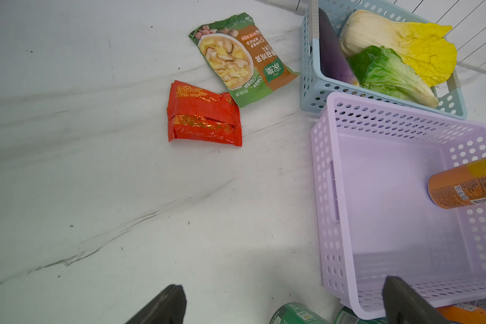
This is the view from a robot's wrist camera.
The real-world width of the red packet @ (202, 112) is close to 2.6 inches.
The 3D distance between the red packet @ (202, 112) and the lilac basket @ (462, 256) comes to 19.9 inches.
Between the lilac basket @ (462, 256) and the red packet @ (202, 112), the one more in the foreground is the red packet.
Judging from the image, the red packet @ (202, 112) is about 3.8 inches long.
